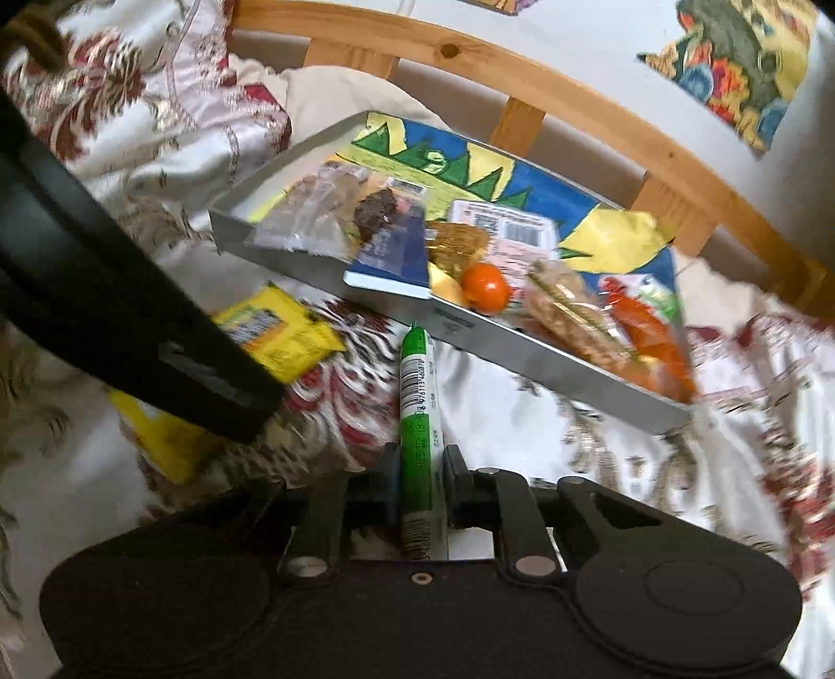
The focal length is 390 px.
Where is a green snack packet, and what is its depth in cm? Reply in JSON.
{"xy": [421, 503], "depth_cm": 12.3}
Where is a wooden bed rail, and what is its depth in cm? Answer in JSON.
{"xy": [679, 191], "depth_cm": 36.9}
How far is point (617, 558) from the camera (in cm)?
5.4
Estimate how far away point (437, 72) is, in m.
0.371
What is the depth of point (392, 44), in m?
0.350
